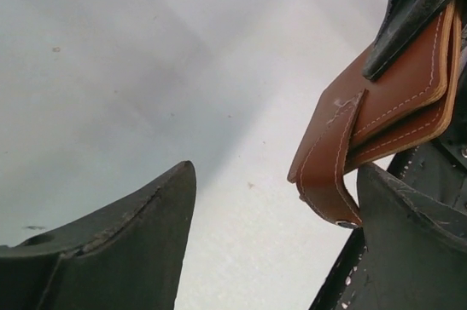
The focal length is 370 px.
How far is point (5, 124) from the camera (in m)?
0.22
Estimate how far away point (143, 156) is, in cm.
24.5
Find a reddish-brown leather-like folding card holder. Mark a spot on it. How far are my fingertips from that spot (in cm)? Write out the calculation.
Where the fingertips would meet: pixel (275, 169), depth ≈ 14.9 cm
Reddish-brown leather-like folding card holder: pixel (379, 116), depth ≈ 13.1 cm
Ahead = object depth - fingertip depth = 13.1 - 14.9 = -1.8 cm
Right of the fingertips ≈ 3.7 cm
Down from the fingertips ≈ -2.1 cm
Straight-line distance = √(ahead² + right² + down²) = √((-1.8)² + 3.7² + (-2.1)²) = 4.6 cm
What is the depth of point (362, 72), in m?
0.16
